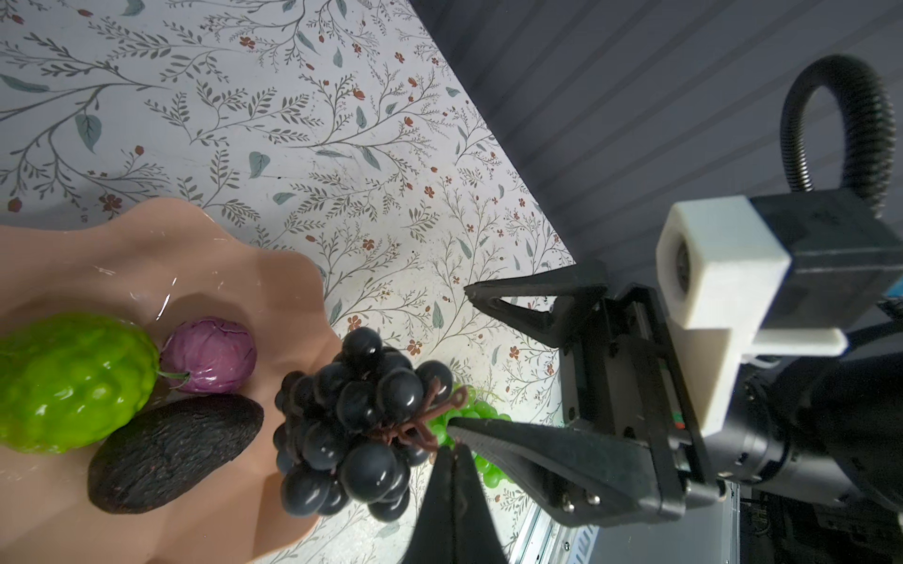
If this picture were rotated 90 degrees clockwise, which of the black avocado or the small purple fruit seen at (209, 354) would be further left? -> the black avocado
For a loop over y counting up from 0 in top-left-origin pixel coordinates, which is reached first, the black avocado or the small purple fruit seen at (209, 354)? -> the small purple fruit
